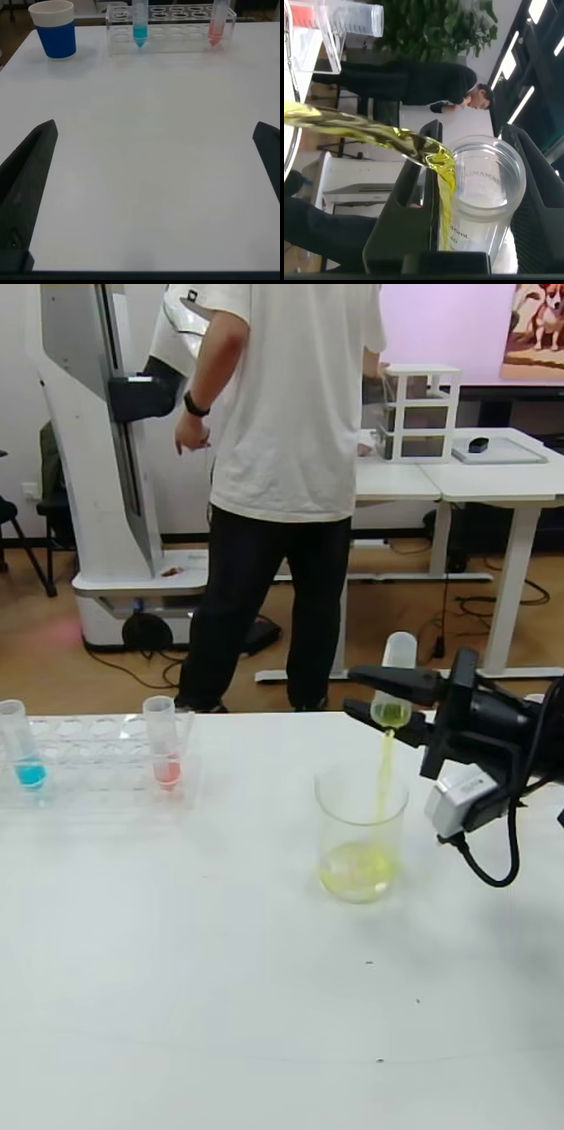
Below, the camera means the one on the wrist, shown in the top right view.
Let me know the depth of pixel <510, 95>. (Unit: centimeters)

547.7 centimeters

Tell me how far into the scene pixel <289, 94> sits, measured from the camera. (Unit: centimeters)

34.3 centimeters

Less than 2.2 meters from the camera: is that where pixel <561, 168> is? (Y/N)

N

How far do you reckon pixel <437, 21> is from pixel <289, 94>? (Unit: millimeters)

2728 millimeters

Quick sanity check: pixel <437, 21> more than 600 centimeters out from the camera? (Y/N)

N

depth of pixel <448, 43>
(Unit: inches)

114.3 inches

